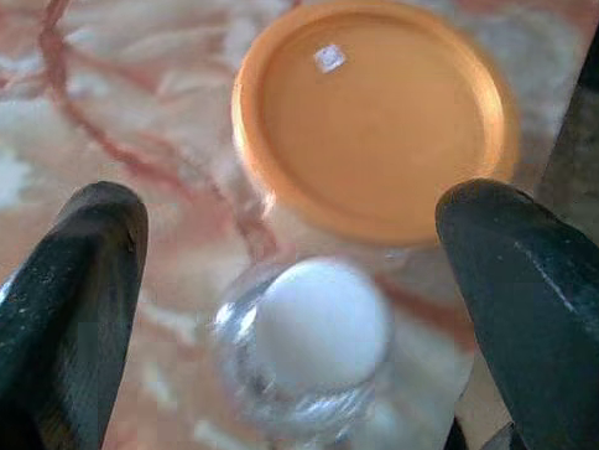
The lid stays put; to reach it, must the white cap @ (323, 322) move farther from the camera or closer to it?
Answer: Farther
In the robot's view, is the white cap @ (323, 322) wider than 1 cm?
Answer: Yes
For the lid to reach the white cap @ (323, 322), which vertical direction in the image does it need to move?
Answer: Down
